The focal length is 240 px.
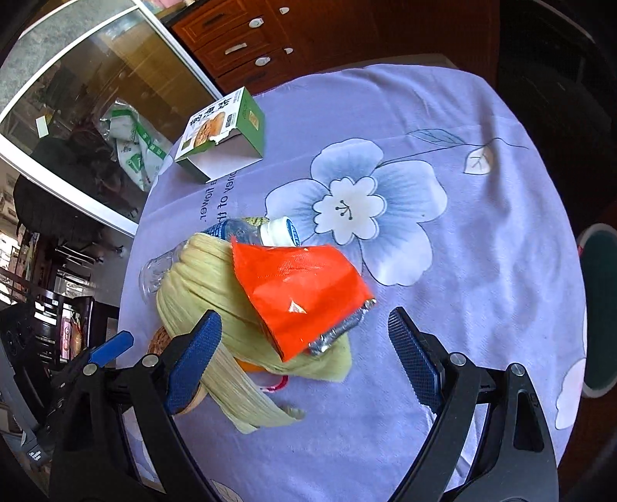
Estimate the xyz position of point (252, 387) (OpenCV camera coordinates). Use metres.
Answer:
(-0.033, 0.086, 0.128)

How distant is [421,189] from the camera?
18.5cm

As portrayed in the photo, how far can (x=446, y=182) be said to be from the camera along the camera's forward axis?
0.583ft

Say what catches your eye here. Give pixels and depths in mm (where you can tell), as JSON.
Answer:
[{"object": "teal trash bin", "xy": [600, 309]}, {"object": "orange snack bag", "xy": [297, 290], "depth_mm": 128}]

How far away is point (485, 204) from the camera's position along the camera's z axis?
157 mm

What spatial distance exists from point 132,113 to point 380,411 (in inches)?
46.24

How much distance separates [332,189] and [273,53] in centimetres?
117.5

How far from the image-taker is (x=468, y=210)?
163mm

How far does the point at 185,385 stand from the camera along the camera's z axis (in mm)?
70

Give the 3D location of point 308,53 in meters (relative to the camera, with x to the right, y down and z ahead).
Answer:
(0.015, -0.994, 0.905)

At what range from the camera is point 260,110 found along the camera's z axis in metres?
0.30

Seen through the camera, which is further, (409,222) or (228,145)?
(228,145)

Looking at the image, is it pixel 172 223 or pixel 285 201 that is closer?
pixel 285 201

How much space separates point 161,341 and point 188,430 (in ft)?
0.35

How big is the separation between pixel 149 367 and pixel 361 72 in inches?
15.34

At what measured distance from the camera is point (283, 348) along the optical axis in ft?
0.33

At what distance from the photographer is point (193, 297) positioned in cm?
13.9

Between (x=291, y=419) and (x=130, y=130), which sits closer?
(x=291, y=419)
